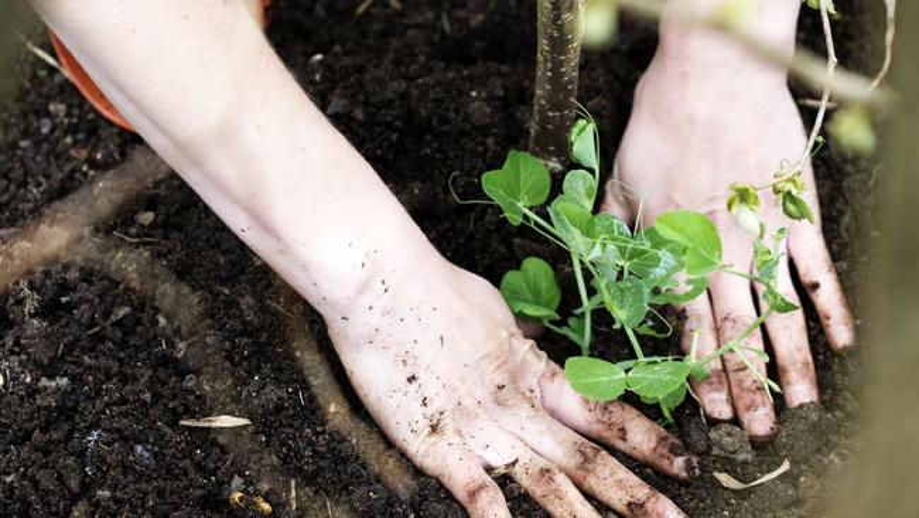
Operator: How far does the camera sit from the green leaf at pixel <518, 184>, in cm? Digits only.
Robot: 76.3
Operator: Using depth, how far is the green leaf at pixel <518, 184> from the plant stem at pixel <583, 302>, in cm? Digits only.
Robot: 6.1
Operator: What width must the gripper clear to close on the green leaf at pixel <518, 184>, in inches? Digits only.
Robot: 1.1
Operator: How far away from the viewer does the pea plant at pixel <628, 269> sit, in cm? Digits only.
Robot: 72.9
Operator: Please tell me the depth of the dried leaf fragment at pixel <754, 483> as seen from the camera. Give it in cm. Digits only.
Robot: 76.6
